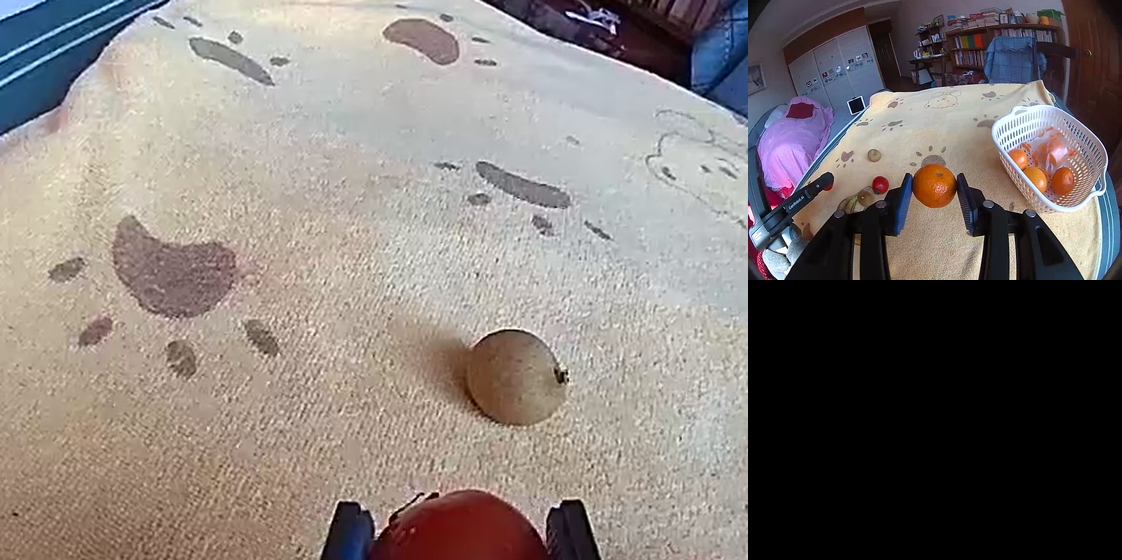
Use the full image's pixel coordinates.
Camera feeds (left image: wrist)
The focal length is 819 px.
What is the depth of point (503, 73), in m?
0.426
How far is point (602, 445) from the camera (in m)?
0.240
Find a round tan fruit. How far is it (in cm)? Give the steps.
Location: (514, 374)
Edges: (485, 336), (542, 422)
Span in the image = sqrt((542 - 485)^2 + (422 - 336)^2) = 103 px
True span: about 2.9 cm
Depth = focal length * true span / span in the image = 819 * 2.9 / 103 = 23.1 cm
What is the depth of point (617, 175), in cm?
38.5
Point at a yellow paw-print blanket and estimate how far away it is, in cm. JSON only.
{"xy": [4, 505], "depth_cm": 15.3}
